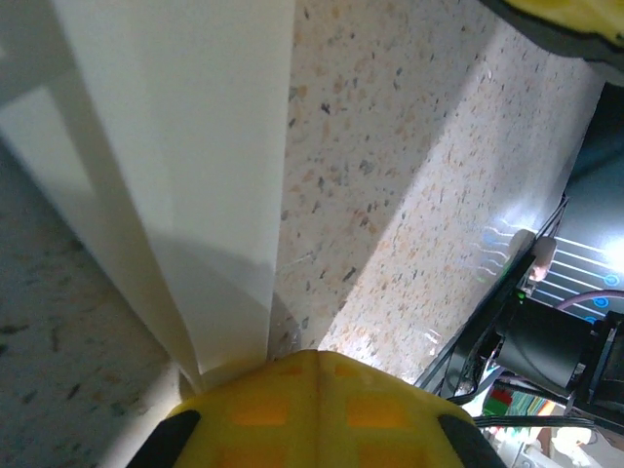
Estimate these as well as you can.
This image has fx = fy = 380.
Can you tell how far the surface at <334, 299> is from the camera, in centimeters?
Around 9.8 cm
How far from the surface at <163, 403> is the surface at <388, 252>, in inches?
Around 2.9 in
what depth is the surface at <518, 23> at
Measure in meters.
Around 0.062 m
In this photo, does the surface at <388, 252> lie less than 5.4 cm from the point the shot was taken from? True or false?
False
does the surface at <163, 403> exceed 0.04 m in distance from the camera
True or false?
True
